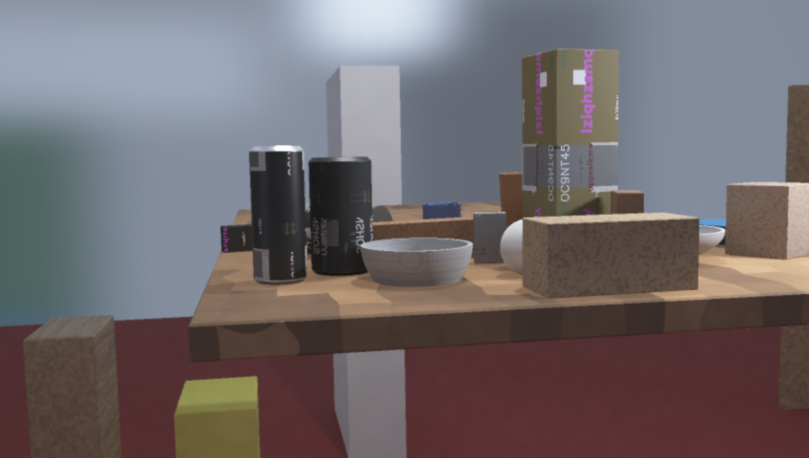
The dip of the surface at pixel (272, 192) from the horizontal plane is 90 degrees.
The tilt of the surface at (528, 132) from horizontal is 90 degrees.
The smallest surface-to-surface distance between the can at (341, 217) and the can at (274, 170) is 2 cm.
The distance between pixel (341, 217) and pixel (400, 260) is 10 cm.
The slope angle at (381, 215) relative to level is 90 degrees.
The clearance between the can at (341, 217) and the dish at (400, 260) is 1 cm.
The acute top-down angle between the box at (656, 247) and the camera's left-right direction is 12 degrees.
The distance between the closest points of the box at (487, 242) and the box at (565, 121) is 2 cm.
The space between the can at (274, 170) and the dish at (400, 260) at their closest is 5 cm.
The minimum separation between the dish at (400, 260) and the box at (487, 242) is 7 cm.
